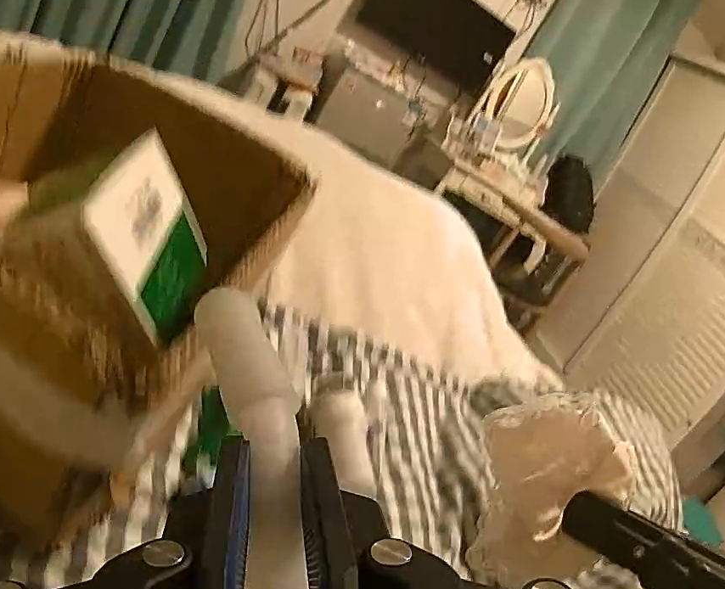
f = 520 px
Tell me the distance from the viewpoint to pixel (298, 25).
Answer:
2.16 m
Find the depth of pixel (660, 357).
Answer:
2.18 m
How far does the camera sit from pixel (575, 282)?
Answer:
2.81 m
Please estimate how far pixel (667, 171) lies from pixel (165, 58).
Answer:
2.58 m
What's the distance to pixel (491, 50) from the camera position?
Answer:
2.37 m
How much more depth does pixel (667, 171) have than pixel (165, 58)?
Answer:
0.34 m
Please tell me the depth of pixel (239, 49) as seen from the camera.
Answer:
2.14 m
